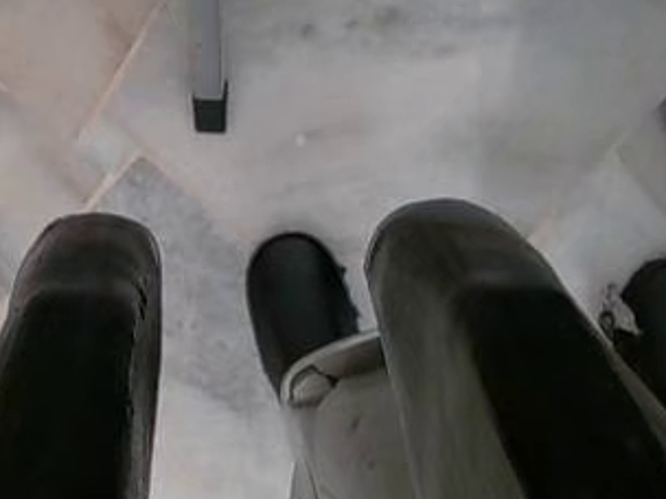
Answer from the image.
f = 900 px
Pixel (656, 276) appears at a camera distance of 65.7 centimeters.
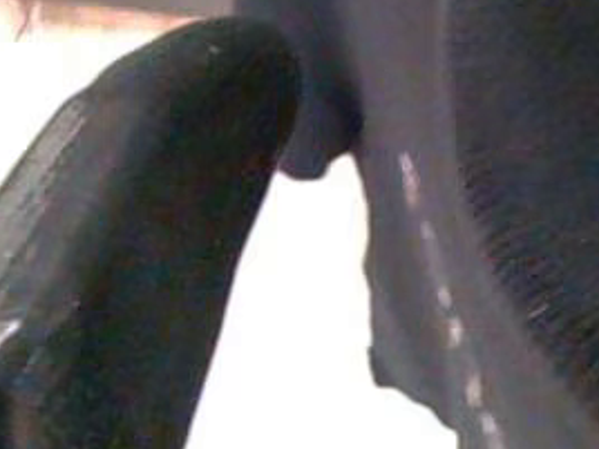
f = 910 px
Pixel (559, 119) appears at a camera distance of 7.9 centimeters.
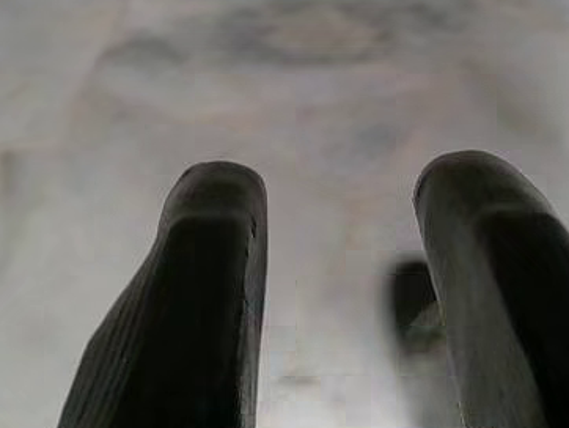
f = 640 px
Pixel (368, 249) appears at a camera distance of 62.3 centimeters.
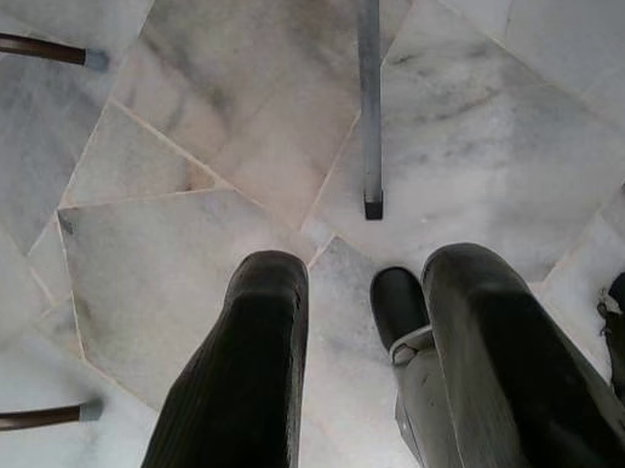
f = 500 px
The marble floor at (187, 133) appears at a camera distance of 65.9 centimeters.
